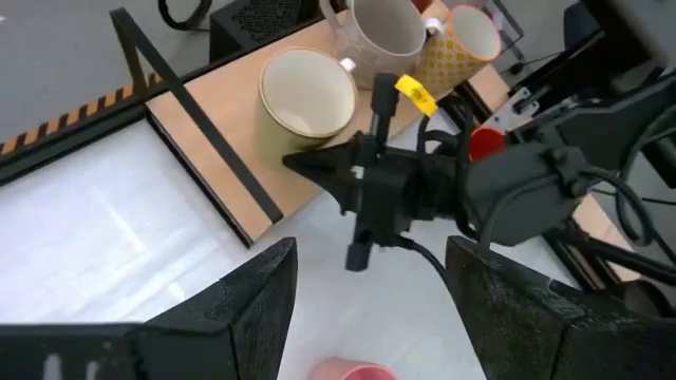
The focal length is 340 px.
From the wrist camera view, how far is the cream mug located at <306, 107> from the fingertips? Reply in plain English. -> I'd put it at 9.7 inches.
